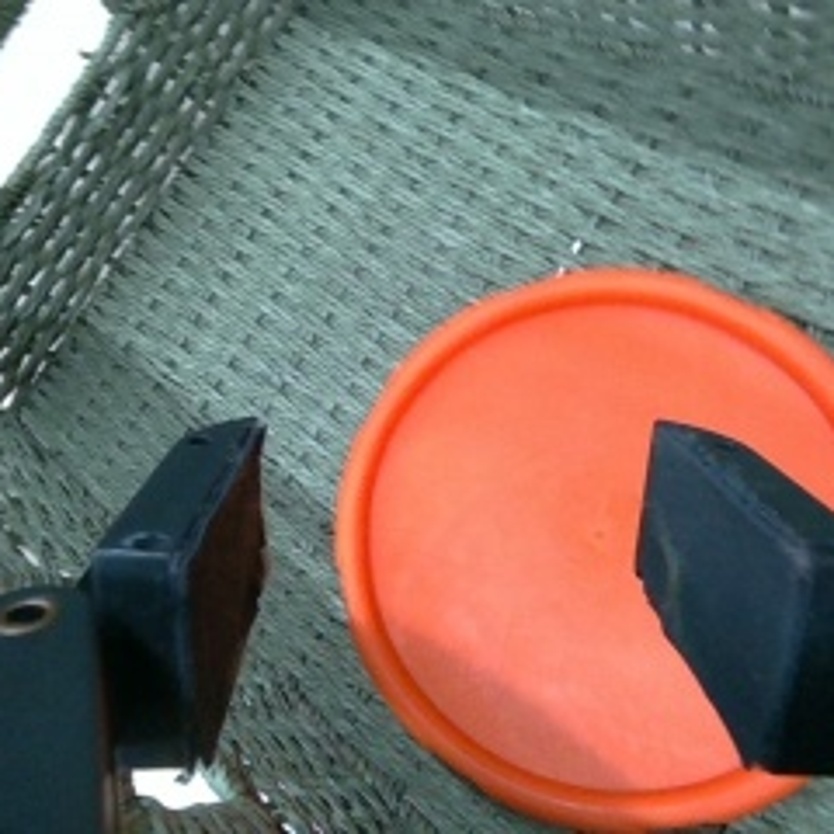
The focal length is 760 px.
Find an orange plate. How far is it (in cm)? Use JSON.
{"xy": [522, 665], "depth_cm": 20.6}
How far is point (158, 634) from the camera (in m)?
0.069
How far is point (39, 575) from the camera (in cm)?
21.2
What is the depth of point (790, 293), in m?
0.219
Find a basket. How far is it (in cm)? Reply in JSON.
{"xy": [314, 165], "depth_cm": 31.2}
